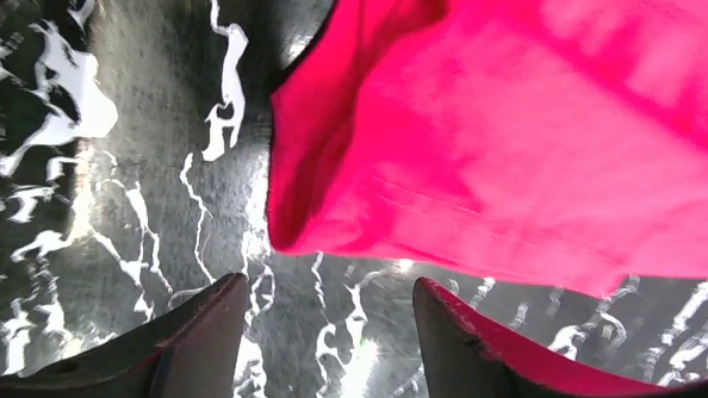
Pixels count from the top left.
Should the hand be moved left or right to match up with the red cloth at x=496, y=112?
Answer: right
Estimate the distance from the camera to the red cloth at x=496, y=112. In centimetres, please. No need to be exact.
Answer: 19 cm
